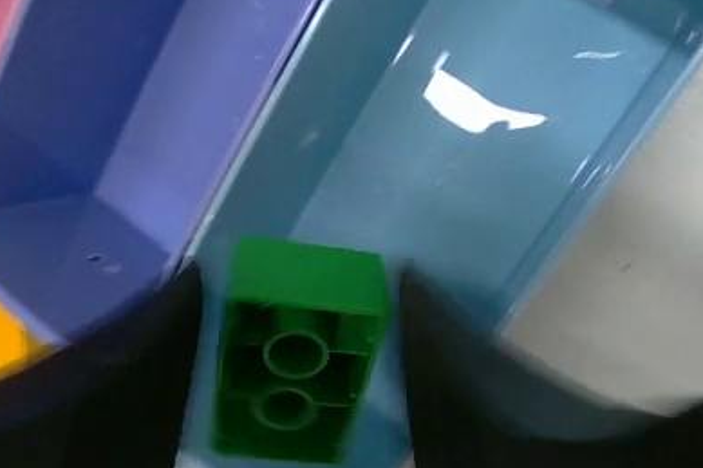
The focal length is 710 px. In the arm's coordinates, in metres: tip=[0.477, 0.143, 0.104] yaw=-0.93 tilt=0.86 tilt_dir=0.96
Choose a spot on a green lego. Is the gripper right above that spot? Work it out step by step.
Green lego: pixel (309, 308)
Spot straight below the gripper: (297, 275)
Error right in the picture ≈ 0.008 m
Error up in the picture ≈ -0.004 m
Picture right, in the arm's axes = (cos(yaw), sin(yaw)) = (cos(-0.93), sin(-0.93)) = (0.598, -0.802)
Picture up, in the arm's axes = (-sin(yaw), cos(yaw)) = (0.802, 0.598)
Move = error right · picture right + error up · picture up = 0.008 · (0.598, -0.802) + (-0.004) · (0.802, 0.598) = (0.002, -0.009) m
Goal = tip + move = (0.477, 0.143) + (0.002, -0.009) = (0.479, 0.134) m
Length of the move = √(0.002² + (-0.009)²) = 0.009 m
Lined up (within 0.02 m)? 0.009 < 0.02, so yes
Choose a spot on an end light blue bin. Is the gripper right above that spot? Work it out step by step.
End light blue bin: pixel (521, 9)
Spot straight below the gripper: (297, 275)
Error right in the picture ≈ 0.037 m
Error up in the picture ≈ 0.066 m
Picture right, in the arm's axes = (cos(yaw), sin(yaw)) = (cos(-0.93), sin(-0.93)) = (0.598, -0.802)
Picture up, in the arm's axes = (-sin(yaw), cos(yaw)) = (0.802, 0.598)
Move = error right · picture right + error up · picture up = 0.037 · (0.598, -0.802) + 0.066 · (0.802, 0.598) = (0.075, 0.010) m
Goal = tip + move = (0.477, 0.143) + (0.075, 0.010) = (0.552, 0.153) m
Length of the move = √(0.075² + 0.010²) = 0.076 m
Lined up (within 0.02 m)? 0.076 ≥ 0.02, so no
